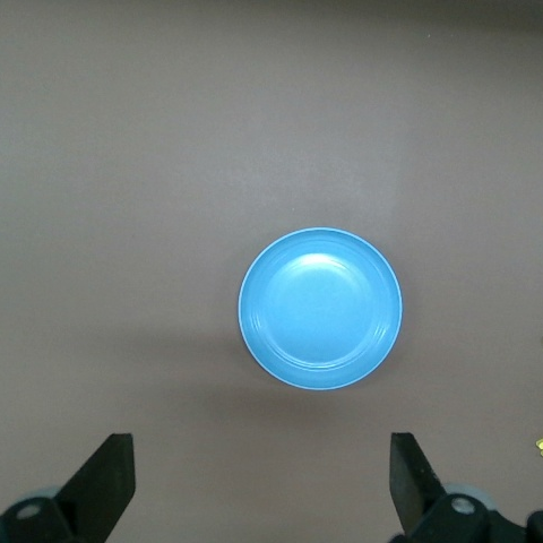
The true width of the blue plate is 8 inches.
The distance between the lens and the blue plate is 22 inches.
